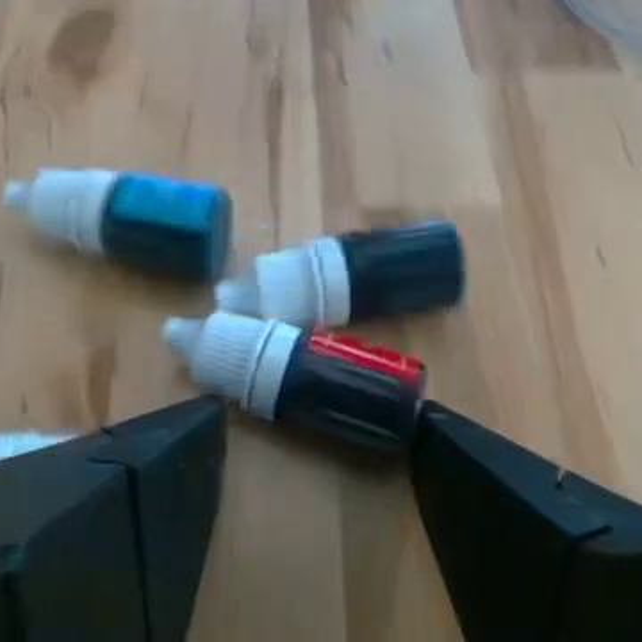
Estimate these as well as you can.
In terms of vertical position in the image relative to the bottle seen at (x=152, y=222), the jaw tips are further down.
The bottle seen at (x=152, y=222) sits 5cm from the gripper's fingertips.
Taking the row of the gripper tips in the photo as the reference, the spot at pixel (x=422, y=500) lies below it.
